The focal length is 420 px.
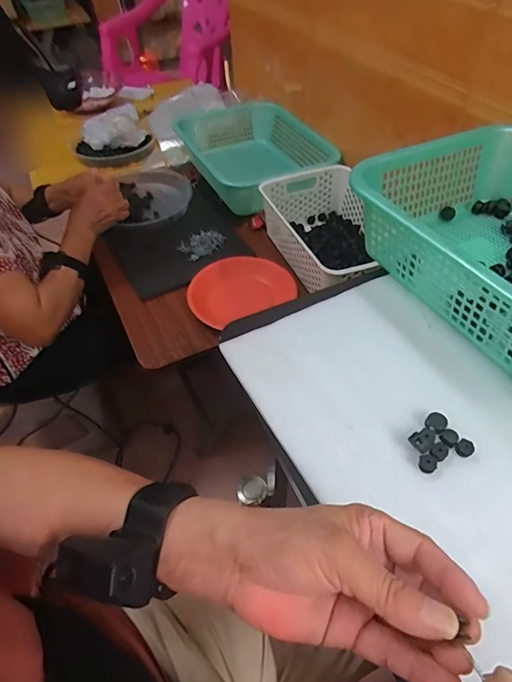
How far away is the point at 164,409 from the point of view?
129.4 centimetres

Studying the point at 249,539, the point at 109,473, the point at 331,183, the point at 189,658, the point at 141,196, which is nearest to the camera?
the point at 249,539

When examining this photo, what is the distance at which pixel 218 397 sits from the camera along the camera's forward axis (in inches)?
44.93

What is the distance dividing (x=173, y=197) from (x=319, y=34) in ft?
2.275

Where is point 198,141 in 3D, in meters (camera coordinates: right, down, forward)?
(-0.159, -0.556, 1.180)

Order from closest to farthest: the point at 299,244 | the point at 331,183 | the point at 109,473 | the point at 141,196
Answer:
the point at 109,473 < the point at 299,244 < the point at 331,183 < the point at 141,196

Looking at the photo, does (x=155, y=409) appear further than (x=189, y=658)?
Yes

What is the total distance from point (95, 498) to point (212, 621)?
0.648 ft

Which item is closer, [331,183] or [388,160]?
[388,160]

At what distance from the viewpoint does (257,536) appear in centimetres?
24.6

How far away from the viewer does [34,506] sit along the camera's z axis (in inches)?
12.01

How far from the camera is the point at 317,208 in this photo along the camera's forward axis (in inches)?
37.22

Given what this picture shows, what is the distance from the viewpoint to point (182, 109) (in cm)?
131.0

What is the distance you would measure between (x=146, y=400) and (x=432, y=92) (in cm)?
136.6

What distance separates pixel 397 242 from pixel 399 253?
0.011m

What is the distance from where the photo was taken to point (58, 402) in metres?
0.903

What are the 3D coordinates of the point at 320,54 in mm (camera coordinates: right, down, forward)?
(194, -859, 1271)

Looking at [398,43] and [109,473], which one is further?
[398,43]

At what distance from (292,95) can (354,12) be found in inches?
10.43

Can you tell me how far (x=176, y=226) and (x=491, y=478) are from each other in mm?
776

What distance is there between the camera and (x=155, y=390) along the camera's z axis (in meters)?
1.288

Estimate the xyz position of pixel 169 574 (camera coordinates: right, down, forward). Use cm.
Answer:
(-5.4, 14.8, 26.9)

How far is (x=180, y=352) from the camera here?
0.705 metres
